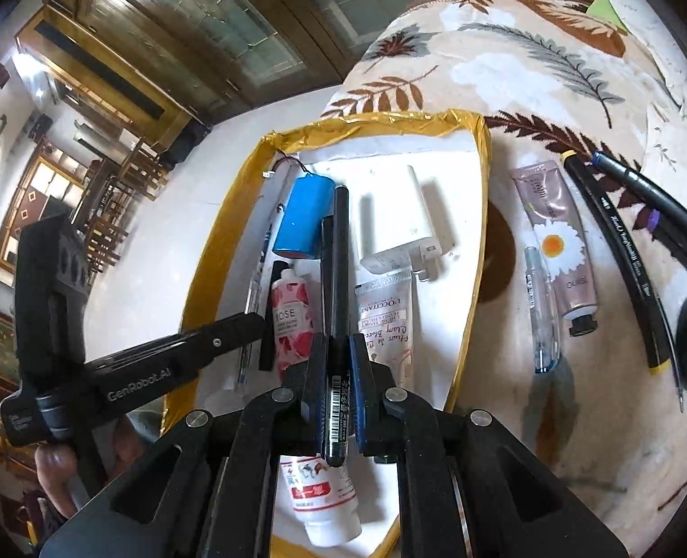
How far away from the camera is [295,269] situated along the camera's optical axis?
0.206m

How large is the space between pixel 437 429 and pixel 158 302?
1714 mm

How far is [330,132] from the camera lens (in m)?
0.196

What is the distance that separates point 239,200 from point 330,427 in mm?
187

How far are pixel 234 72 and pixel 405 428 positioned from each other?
1963 mm

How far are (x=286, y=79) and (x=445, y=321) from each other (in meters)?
1.667

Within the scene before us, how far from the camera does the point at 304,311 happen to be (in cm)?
17.5

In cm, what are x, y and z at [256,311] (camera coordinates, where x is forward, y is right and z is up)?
(21.1, -6.8, -2.6)

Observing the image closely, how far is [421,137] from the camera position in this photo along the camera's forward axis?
0.172 meters

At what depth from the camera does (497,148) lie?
0.160 meters

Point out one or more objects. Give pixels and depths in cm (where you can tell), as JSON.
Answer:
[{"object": "yellow-rimmed tray", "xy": [463, 336]}, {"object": "black marker", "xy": [339, 271], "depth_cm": 13.3}]

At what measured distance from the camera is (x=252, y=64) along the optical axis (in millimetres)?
1199

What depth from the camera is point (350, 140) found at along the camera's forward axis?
0.197 m

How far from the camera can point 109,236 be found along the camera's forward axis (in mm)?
2384

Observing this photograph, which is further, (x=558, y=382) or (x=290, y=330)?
(x=290, y=330)

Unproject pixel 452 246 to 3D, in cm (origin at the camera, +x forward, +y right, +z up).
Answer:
(15.6, 6.6, 1.9)

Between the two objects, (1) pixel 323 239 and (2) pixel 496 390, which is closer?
(2) pixel 496 390

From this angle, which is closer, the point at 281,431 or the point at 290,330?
the point at 281,431
